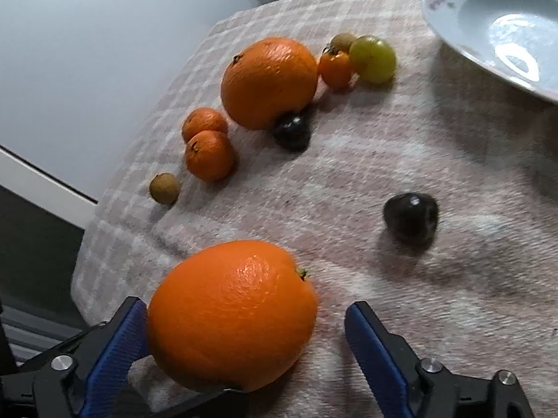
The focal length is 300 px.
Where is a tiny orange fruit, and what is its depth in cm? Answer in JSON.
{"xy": [210, 155], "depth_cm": 20.8}
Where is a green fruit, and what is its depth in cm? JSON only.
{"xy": [374, 60], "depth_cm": 15.5}
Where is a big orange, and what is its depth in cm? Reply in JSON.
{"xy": [232, 316], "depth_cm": 10.4}
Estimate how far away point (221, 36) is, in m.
0.365
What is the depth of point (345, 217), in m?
0.152
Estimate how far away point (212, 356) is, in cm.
10.1
